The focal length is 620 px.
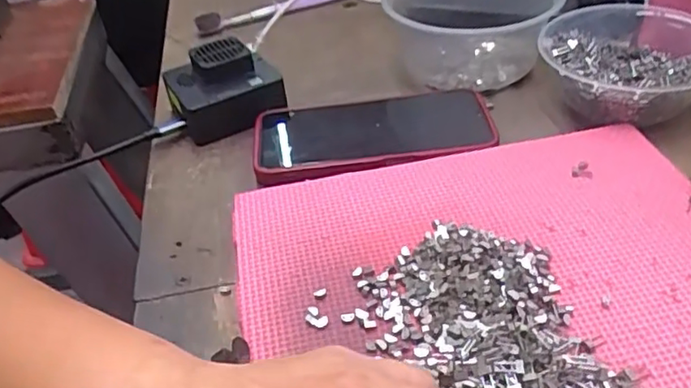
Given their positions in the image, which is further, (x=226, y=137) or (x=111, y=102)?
(x=111, y=102)

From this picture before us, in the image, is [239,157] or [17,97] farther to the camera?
[17,97]

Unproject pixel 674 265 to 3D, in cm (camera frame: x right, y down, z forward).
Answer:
(17.0, 3.7, 31.7)

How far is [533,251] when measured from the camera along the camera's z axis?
1.079 ft

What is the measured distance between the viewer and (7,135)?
0.632 m

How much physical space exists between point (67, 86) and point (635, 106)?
0.561 m

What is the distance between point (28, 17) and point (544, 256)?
2.376 ft

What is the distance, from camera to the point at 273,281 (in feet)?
1.088

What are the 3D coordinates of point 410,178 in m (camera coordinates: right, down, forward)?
(0.042, -0.010, 0.396)

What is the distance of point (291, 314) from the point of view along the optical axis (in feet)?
1.027

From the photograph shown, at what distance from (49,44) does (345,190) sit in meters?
0.516

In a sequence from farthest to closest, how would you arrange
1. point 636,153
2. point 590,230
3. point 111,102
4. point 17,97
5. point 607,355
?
point 111,102 → point 17,97 → point 636,153 → point 590,230 → point 607,355

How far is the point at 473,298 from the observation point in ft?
0.992

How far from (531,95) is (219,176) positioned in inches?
9.83

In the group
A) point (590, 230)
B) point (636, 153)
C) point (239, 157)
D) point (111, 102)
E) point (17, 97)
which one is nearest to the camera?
point (590, 230)

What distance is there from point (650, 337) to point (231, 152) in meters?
0.299

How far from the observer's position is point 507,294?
30.2cm

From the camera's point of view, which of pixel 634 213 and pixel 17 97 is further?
pixel 17 97

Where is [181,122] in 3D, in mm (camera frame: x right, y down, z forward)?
(-123, -54, 469)

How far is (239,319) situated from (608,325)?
0.599 ft

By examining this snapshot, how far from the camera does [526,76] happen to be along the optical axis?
491mm

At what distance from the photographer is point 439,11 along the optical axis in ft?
1.905

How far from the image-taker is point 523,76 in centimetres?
49.1
